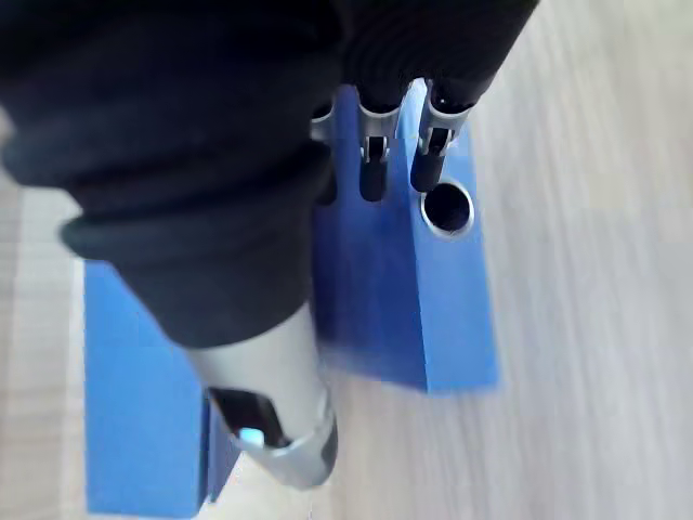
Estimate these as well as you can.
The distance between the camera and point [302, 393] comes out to 69 mm.
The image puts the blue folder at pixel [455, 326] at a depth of 154 mm.
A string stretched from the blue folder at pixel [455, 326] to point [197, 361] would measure 122 mm.
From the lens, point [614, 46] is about 162 mm away.
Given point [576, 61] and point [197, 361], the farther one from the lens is point [576, 61].
